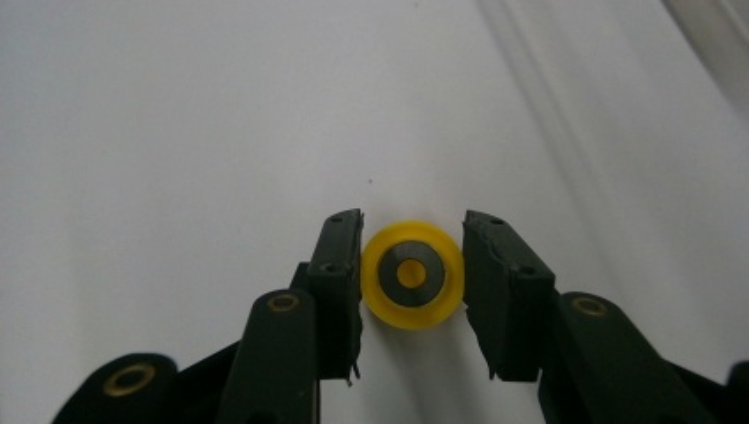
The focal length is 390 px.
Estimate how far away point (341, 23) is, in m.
0.146
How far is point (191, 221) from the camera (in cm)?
13.0
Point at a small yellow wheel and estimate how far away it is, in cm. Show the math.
Position in the image: (412, 258)
Opposite edges: (412, 221), (412, 329)
Apparent size = 329 − 221 = 108 px
Real size ≈ 2.5 cm
Distance = focal length × real size ÷ apparent size = 390 × 2.5 ÷ 108 = 9.0 cm
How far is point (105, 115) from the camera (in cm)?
14.3
